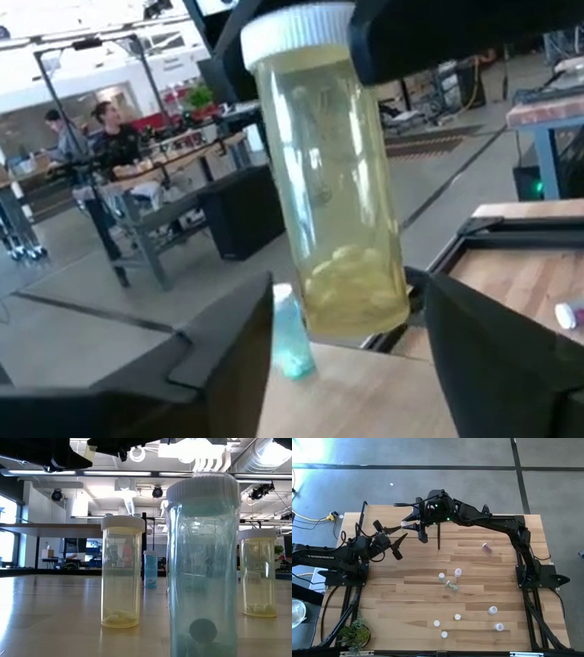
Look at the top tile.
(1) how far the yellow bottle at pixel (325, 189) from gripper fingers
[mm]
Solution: about 31 millimeters
